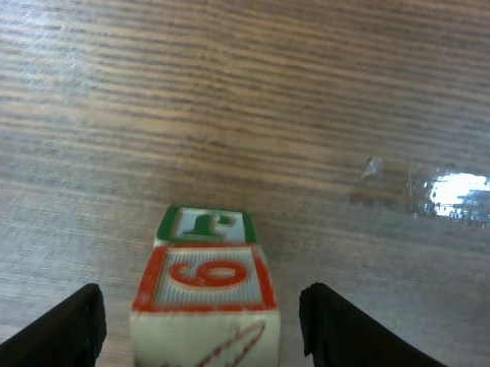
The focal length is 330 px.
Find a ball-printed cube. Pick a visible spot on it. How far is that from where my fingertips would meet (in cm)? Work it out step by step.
Where the fingertips would meet: pixel (205, 301), depth ≈ 9.5 cm
Ball-printed cube: pixel (205, 312), depth ≈ 6.7 cm
Forward = object depth − fingertip depth = 6.7 − 9.5 = -2.8 cm
Right of the fingertips ≈ 0.0 cm
Down from the fingertips ≈ -0.8 cm
Distance = √(forward² + right² + down²) = √((-2.8)² + 0.0² + (-0.8)²) = 2.9 cm
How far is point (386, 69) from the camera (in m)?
0.106
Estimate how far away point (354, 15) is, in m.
0.102
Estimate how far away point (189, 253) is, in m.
0.088
